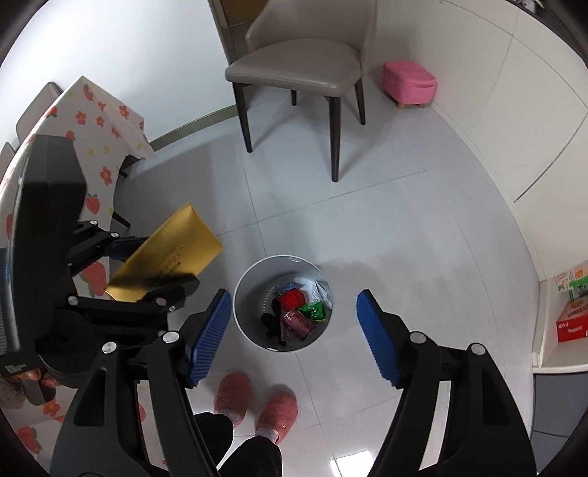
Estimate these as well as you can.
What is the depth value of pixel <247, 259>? 80.0 cm.
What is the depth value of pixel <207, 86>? 93.0 cm.
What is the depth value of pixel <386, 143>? 94.3 cm.
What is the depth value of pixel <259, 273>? 55.0 cm.
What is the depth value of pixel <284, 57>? 60.1 cm.
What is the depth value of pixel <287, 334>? 64.8 cm.
